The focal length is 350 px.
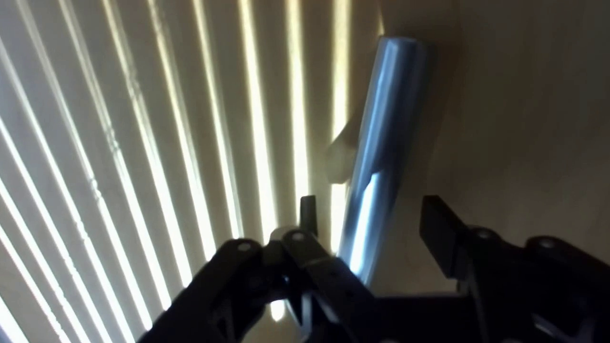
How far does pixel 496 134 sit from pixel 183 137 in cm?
14.2

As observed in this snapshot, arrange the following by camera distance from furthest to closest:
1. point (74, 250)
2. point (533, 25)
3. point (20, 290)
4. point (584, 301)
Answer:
point (20, 290) > point (74, 250) > point (533, 25) > point (584, 301)

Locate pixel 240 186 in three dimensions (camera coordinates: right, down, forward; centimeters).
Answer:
(-3.4, 0.6, 17.7)

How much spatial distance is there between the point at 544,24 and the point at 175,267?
21.6cm

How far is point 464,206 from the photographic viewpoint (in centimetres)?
17.0

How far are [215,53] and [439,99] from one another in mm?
96

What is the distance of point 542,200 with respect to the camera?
165 mm

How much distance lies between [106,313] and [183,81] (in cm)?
17.7

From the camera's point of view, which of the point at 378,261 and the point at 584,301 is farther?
the point at 378,261

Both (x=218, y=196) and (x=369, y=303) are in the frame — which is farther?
(x=218, y=196)

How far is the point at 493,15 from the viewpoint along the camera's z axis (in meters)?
0.131

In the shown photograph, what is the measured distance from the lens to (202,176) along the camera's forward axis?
176 millimetres

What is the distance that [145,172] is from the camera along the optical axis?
0.178 m

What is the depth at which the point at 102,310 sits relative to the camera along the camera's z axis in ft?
0.766

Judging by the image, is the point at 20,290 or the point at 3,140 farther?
the point at 20,290

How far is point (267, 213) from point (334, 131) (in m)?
0.058

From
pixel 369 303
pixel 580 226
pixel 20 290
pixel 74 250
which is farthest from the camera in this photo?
pixel 20 290

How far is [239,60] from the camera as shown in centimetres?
14.7

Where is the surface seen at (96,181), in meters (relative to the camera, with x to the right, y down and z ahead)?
(-0.111, 0.004, 0.184)

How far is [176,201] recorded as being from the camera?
18.5 centimetres

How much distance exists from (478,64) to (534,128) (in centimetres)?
3.9

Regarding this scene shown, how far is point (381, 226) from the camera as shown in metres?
0.150

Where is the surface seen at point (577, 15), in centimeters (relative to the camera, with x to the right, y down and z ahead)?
(9.9, -5.8, 12.8)
